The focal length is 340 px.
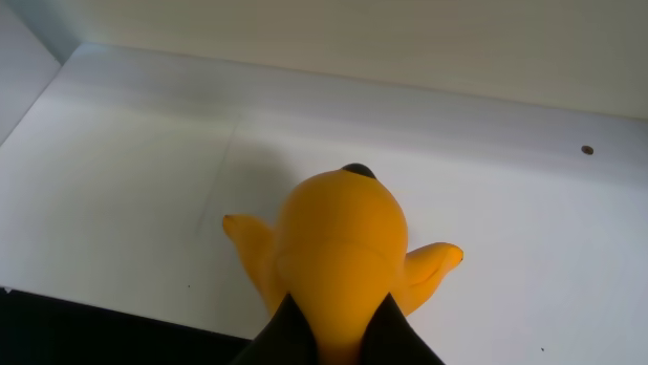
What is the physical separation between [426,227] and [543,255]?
0.069 meters

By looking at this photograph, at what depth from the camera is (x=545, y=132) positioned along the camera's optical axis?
0.806ft

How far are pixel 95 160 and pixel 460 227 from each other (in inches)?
9.68

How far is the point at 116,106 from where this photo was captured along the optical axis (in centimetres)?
25.3

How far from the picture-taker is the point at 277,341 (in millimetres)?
65

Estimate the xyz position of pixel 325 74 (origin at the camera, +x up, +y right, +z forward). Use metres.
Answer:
(0.085, 0.001, 0.269)

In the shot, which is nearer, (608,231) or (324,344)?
(324,344)

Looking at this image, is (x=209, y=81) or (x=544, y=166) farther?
(x=209, y=81)

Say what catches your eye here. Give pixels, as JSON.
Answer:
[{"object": "yellow toy", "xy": [340, 238]}]

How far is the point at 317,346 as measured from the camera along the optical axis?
0.069m

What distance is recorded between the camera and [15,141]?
0.784ft

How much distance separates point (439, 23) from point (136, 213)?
0.225 m

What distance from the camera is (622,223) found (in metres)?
0.213

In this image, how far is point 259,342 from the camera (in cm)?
6.6

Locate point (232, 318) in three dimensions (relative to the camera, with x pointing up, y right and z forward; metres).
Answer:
(-0.073, -0.049, 0.181)

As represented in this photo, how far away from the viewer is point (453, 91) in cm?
26.2

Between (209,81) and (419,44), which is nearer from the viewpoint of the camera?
(419,44)

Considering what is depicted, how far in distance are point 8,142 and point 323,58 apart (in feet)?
0.778
